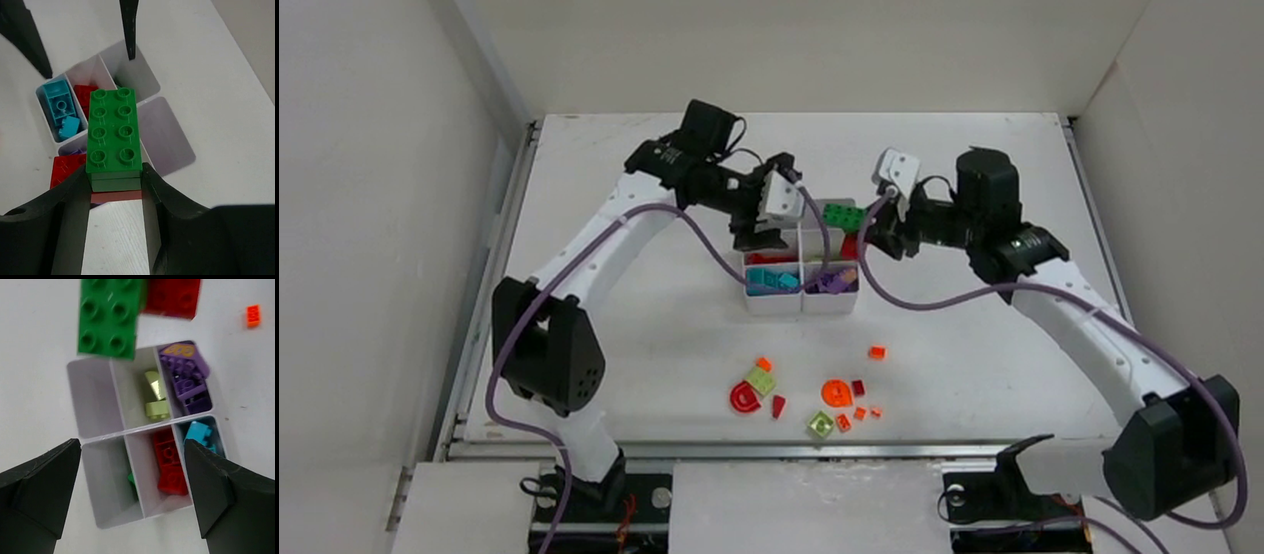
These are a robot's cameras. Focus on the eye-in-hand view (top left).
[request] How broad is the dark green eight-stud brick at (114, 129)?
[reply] 1.2 inches
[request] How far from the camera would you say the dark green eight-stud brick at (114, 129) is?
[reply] 5.5 inches
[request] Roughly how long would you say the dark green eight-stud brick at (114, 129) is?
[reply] 2.7 inches
